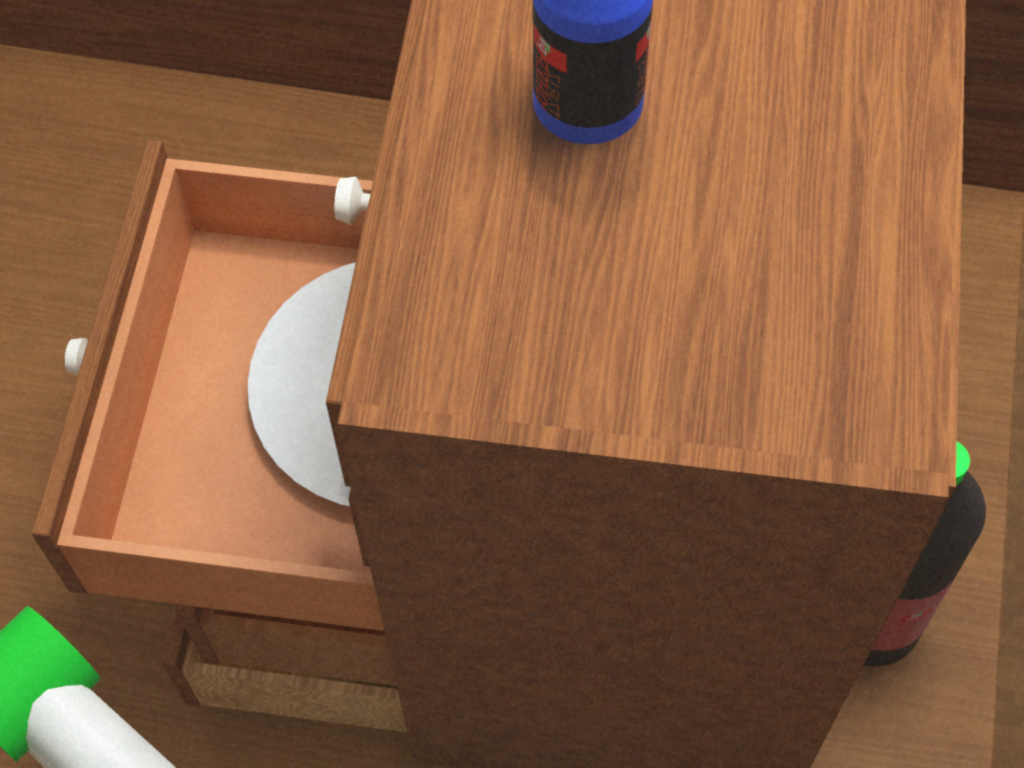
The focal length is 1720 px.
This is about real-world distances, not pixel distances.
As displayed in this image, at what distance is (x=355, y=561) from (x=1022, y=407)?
4.249 ft

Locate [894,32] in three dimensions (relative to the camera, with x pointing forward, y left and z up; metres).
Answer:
(0.973, -0.216, 0.199)

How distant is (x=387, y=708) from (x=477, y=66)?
0.586 m

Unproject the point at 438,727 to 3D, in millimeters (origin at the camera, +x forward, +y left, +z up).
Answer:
(1305, 56, -261)

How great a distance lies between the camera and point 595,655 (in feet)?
3.647

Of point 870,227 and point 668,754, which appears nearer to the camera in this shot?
point 870,227

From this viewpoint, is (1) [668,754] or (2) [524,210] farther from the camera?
(1) [668,754]

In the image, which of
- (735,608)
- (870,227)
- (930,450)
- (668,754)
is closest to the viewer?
(930,450)

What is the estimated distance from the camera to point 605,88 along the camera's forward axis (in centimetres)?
89.7

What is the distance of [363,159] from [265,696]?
56.8cm

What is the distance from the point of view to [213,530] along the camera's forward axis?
4.015 feet

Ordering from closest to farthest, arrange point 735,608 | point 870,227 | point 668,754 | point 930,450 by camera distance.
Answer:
point 930,450 < point 870,227 < point 735,608 < point 668,754

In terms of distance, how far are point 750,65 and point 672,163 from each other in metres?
0.081

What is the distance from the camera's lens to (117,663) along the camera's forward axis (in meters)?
1.447

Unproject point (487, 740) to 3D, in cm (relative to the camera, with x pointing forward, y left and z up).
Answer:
(131.7, 1.9, -27.3)

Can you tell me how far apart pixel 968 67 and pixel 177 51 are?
0.763 meters

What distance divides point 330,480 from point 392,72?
58.6 cm

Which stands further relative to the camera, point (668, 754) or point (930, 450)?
point (668, 754)

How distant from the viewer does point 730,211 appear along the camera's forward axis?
3.010 feet

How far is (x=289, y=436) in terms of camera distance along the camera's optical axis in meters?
1.244

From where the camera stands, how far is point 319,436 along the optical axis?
125.1 cm

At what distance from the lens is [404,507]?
0.942 meters

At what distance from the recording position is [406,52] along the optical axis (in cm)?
98.9
